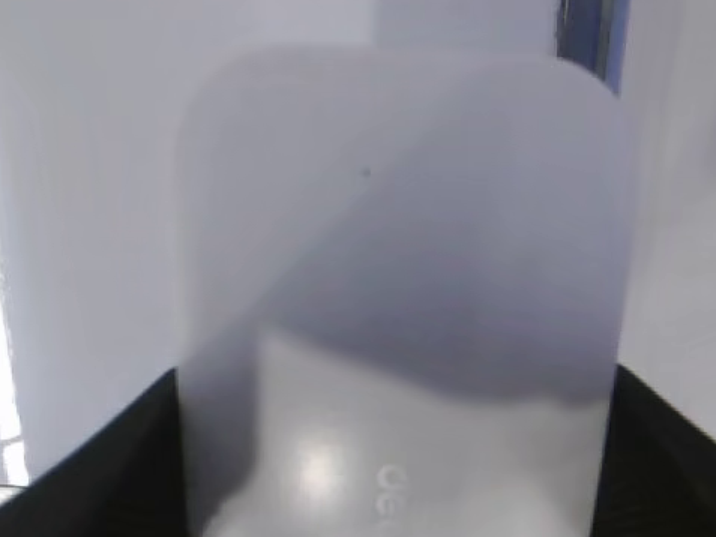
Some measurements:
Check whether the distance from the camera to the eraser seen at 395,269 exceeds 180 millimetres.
No.
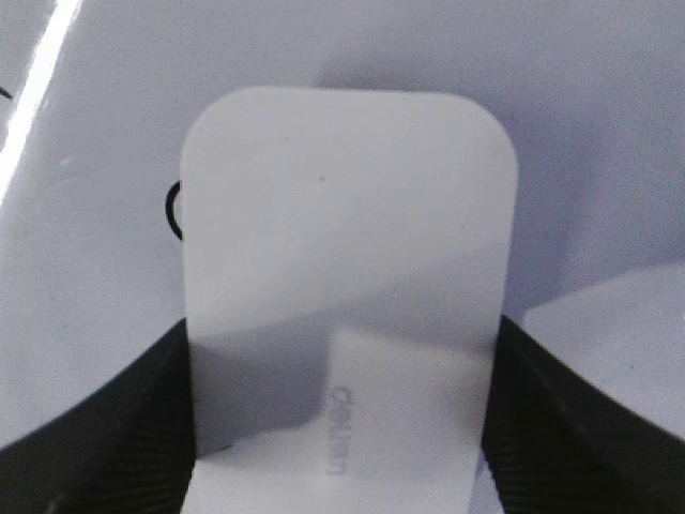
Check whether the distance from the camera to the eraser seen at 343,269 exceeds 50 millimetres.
Yes.
